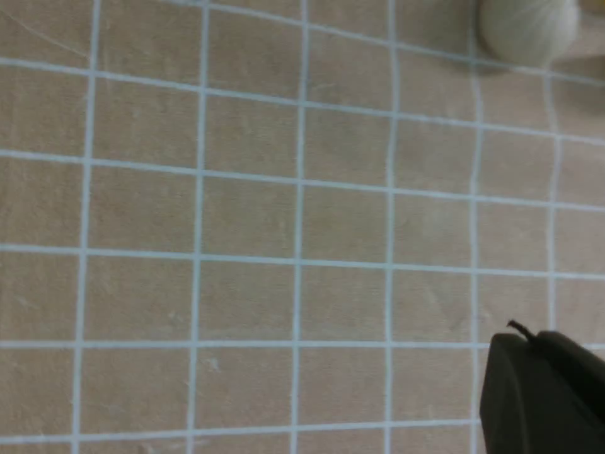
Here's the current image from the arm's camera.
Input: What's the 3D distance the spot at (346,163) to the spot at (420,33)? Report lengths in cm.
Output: Looks like 8.3 cm.
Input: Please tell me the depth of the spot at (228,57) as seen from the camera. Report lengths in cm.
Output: 27.2 cm or so.
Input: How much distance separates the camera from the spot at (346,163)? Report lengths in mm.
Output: Estimated at 285 mm.
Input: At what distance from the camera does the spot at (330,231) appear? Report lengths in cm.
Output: The spot at (330,231) sits about 28.0 cm away.
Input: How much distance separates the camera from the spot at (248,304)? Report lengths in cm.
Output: 26.6 cm or so.
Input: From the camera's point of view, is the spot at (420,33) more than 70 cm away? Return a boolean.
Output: False
